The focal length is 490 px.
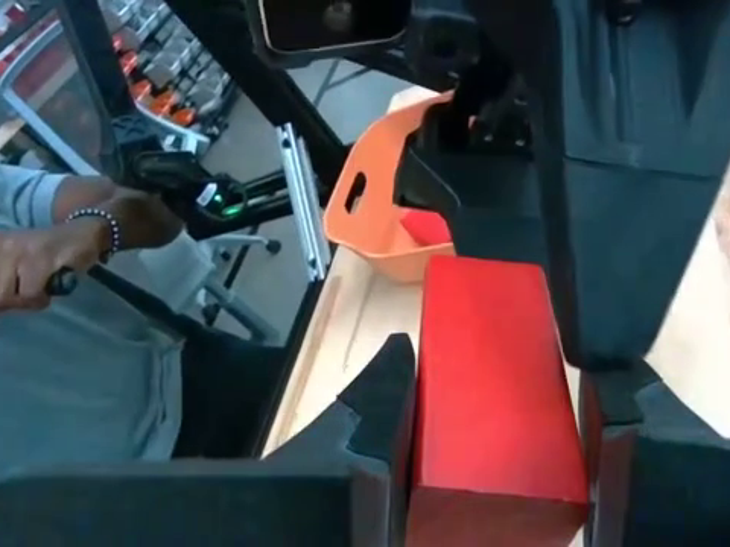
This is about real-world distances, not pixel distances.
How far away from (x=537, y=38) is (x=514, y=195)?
2.51 inches

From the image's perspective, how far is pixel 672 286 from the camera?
0.078 metres

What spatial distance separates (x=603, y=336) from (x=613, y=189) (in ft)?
0.079

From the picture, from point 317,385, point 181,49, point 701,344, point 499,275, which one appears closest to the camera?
point 499,275

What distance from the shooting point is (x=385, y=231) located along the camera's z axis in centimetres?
43.4

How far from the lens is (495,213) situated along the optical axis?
140mm

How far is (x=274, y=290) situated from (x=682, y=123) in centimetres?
204.8

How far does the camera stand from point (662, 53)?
79 millimetres

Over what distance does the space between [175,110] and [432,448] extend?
9.389ft

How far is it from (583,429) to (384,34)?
11.4cm

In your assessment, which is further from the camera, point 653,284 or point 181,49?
point 181,49

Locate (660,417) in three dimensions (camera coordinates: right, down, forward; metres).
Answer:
(0.041, 0.020, 0.066)

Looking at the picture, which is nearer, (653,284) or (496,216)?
(653,284)

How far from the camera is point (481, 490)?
7.5cm

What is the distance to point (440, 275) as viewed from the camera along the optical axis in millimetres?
110

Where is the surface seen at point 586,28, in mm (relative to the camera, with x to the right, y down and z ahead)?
(36, -40, 77)

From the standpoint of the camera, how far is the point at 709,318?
0.257 m

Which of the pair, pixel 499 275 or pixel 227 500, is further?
pixel 499 275

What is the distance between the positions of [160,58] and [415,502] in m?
2.979

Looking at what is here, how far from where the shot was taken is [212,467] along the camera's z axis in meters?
0.035

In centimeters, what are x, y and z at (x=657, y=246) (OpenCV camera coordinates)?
(4.8, -0.4, 7.8)

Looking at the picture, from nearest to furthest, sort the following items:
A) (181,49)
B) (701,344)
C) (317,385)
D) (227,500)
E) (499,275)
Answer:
1. (227,500)
2. (499,275)
3. (701,344)
4. (317,385)
5. (181,49)

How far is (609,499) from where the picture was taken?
0.192 feet
